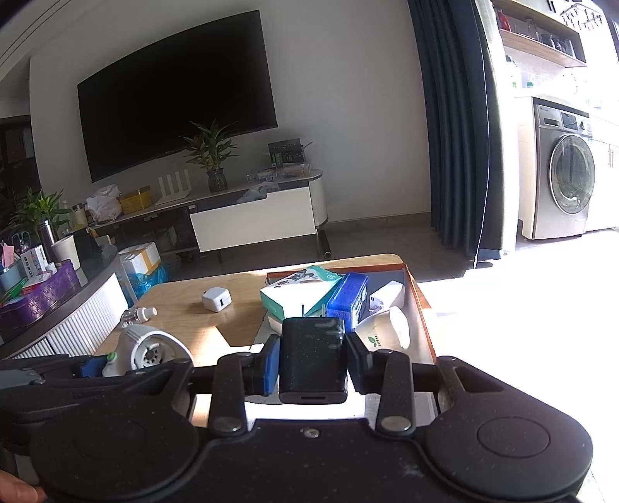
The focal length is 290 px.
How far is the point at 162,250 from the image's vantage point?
1.495 meters

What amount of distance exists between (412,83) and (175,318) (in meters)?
1.657

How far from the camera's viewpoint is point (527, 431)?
0.043m

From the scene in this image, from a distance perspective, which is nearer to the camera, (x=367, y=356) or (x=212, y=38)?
(x=367, y=356)

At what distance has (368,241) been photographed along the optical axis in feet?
5.191

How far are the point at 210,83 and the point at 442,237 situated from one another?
1539 mm

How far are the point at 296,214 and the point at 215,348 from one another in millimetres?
994

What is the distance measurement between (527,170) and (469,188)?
0.539m

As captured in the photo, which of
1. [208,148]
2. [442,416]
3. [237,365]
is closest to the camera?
[442,416]

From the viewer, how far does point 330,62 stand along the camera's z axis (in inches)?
51.04

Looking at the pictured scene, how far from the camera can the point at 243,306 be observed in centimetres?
47.3

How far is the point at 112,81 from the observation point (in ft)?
3.950

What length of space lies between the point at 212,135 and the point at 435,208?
129.7 centimetres

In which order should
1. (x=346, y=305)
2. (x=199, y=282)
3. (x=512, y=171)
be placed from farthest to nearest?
(x=512, y=171) → (x=199, y=282) → (x=346, y=305)

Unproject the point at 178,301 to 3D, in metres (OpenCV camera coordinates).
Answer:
(-0.259, 0.060, 0.517)

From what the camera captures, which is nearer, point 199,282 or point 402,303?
point 402,303

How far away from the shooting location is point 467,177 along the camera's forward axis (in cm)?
110.6

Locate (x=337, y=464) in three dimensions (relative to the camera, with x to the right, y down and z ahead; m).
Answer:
(0.005, 0.036, 0.045)

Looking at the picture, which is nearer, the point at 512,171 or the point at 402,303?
the point at 402,303

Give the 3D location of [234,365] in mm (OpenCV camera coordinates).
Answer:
(-24, 29, 84)

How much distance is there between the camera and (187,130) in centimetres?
140.2

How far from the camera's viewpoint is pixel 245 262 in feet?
5.131

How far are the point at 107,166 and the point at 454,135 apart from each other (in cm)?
205.0
